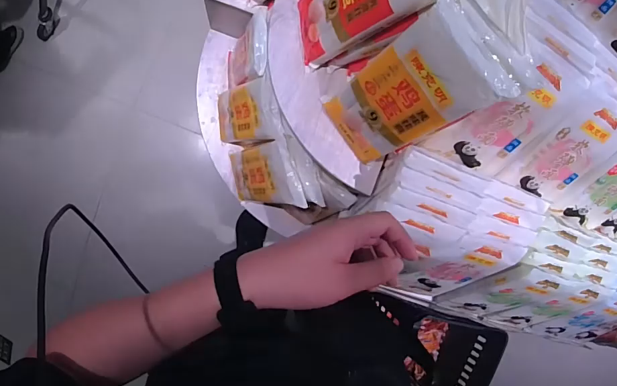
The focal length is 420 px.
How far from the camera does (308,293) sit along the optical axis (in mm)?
344

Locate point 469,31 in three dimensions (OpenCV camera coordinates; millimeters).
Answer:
(160, -157, 363)

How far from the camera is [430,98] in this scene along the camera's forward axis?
44.0 cm

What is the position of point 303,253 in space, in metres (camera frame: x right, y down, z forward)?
(-0.004, 0.051, 0.352)

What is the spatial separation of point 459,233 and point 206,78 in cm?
66.9

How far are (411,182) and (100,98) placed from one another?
136.1 centimetres

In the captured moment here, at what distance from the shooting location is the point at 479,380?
4.302 ft

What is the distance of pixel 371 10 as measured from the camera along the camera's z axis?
0.458m

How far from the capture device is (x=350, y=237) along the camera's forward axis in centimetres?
36.2

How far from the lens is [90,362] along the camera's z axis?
0.324m

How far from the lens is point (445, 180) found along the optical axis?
1.776 ft

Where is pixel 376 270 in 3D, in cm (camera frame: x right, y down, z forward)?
(6.1, 7.0, 36.0)

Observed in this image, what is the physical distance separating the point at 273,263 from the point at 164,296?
105mm

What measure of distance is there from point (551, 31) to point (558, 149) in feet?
0.614

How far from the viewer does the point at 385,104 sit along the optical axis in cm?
49.9

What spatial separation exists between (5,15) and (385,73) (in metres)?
1.648

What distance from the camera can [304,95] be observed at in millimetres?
605
